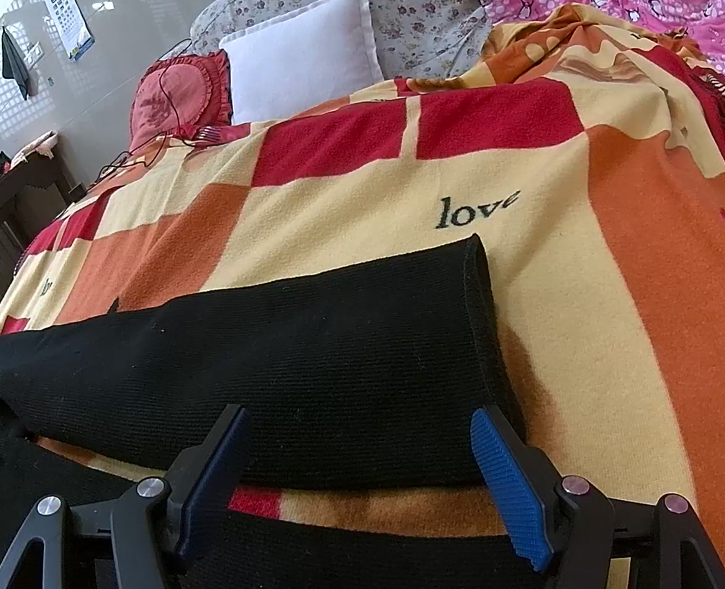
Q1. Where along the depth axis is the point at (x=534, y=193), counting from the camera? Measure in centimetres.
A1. Approximately 19.5 centimetres.

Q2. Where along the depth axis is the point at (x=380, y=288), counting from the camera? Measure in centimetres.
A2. Approximately 16.8 centimetres.

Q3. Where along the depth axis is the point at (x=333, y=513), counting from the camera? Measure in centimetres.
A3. Approximately 11.4 centimetres.

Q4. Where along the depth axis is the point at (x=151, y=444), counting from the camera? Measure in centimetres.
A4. Approximately 14.4 centimetres.

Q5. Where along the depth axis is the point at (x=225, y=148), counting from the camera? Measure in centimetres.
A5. Approximately 32.2 centimetres.

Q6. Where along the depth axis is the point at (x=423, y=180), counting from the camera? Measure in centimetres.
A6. Approximately 24.2 centimetres.

